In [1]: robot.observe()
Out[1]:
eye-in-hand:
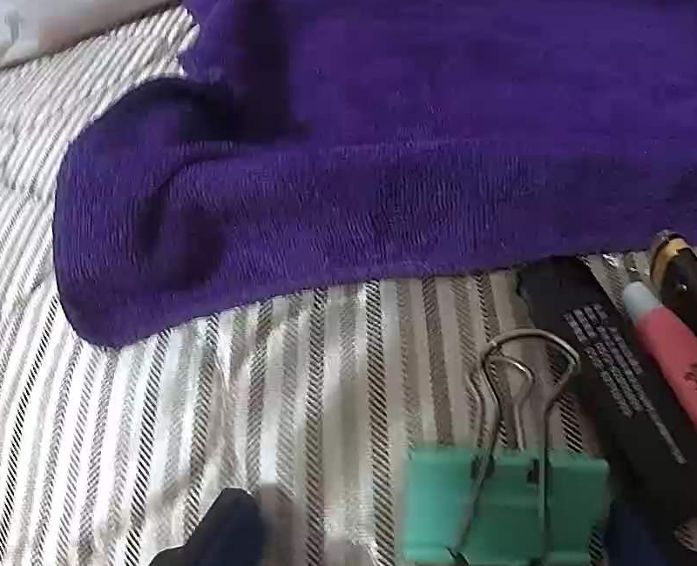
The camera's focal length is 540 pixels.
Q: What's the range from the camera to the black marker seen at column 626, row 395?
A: 11.3 centimeters
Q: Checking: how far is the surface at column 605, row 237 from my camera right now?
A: 14.4 centimeters
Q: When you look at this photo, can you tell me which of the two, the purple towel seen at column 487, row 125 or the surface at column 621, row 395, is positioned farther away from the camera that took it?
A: the purple towel seen at column 487, row 125
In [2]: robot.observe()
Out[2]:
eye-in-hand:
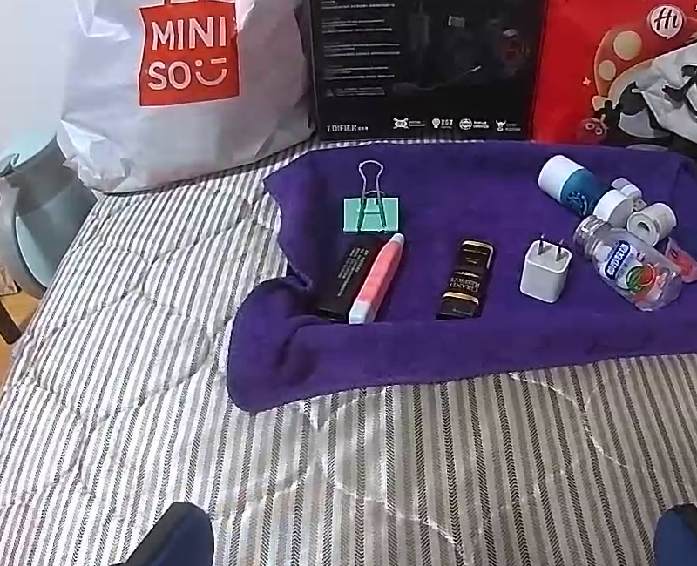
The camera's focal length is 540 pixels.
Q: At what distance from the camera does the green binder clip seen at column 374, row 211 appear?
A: 40.0 centimeters
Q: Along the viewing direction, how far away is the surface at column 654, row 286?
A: 30.7 centimeters
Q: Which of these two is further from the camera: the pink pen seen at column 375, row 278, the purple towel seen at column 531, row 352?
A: the pink pen
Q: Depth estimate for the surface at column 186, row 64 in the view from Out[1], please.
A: 18.0 centimeters
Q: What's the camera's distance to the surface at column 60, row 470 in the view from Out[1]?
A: 12.9 centimeters
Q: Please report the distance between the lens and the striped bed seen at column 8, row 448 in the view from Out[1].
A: 13.5 centimeters
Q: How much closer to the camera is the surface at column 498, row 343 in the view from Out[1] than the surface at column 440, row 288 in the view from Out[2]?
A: 21.7 centimeters
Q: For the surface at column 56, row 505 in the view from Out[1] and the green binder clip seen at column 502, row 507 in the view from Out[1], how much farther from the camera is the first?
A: 2.4 centimeters
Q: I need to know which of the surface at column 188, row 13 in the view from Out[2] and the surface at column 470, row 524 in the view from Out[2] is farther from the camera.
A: the surface at column 188, row 13 in the view from Out[2]
